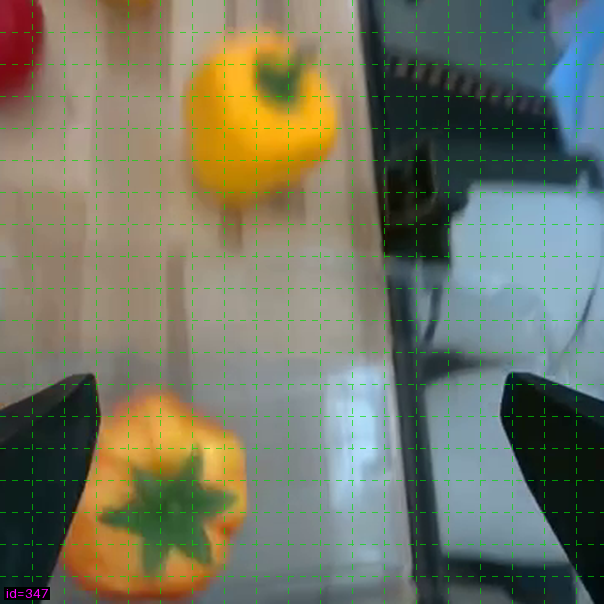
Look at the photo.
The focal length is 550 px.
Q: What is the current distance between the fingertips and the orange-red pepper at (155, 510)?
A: approx. 11.7 centimeters
